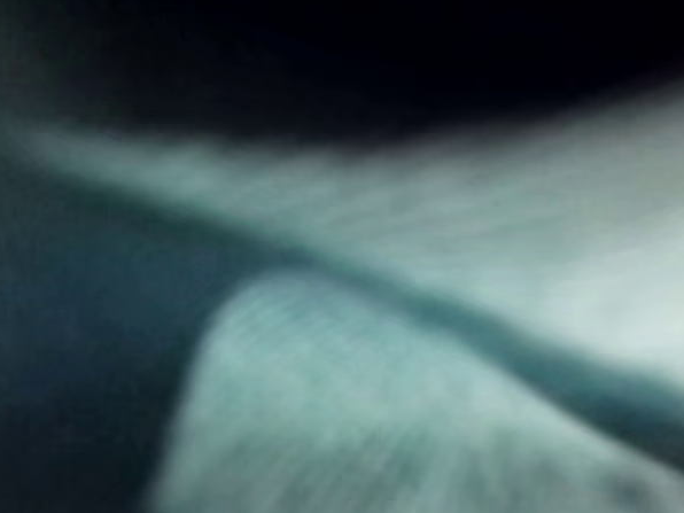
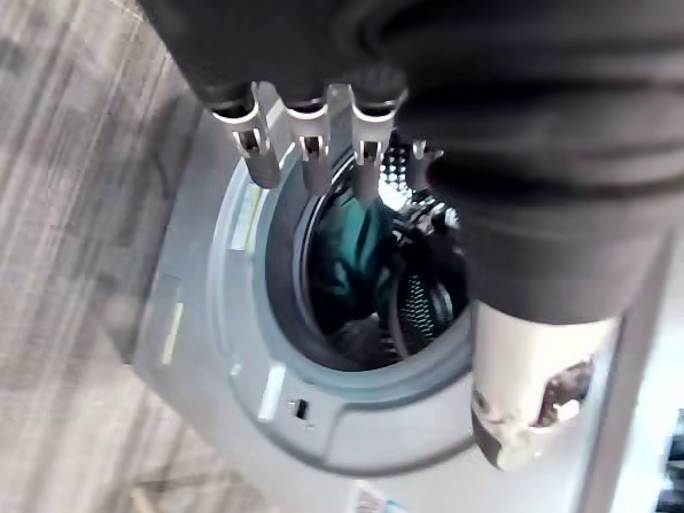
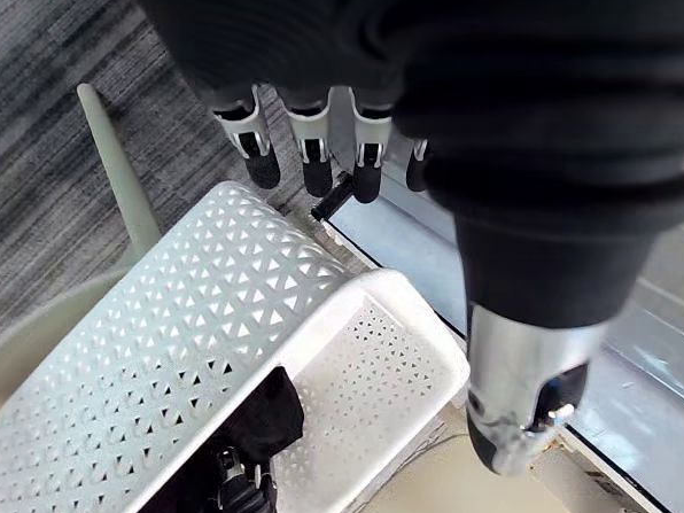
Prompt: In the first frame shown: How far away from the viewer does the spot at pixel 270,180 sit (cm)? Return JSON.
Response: {"result_cm": 5.7}

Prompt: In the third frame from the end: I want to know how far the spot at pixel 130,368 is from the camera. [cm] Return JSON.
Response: {"result_cm": 4.6}

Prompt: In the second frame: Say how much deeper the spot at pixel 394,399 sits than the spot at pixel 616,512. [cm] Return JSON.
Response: {"result_cm": 9.9}

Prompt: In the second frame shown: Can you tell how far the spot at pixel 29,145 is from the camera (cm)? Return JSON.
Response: {"result_cm": 47.2}

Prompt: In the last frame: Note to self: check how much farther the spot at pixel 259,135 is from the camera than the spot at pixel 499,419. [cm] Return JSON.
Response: {"result_cm": 5.2}

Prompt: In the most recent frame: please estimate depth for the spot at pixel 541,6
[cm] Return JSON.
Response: {"result_cm": 3.9}

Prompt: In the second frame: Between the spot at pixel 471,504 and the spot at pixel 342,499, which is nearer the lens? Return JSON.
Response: {"result": "spot at pixel 471,504"}

